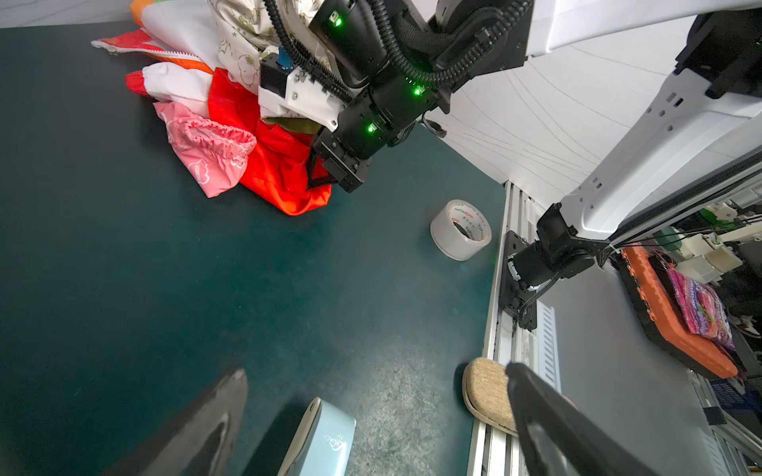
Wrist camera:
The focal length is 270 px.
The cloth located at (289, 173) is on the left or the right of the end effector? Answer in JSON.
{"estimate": "left"}

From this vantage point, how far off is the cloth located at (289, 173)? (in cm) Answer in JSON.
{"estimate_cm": 33.7}

